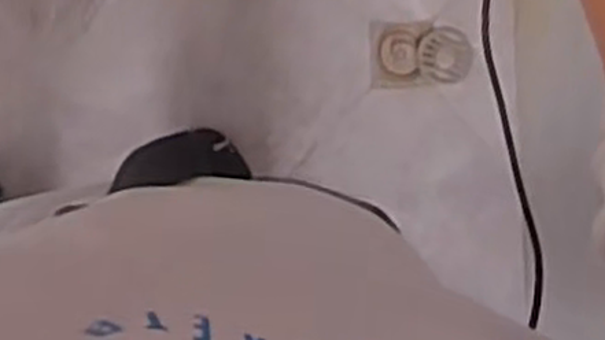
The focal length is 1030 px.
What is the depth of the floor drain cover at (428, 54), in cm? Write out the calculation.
Edges: (370, 55), (474, 54)
True span ≈ 15.9 cm
Span in pixels = √((474 - 370)² + (55 - 54)²) = 104 px
Depth = focal length · true span / span in pixels = 1030 · 15.9 / 104 = 157.5 cm
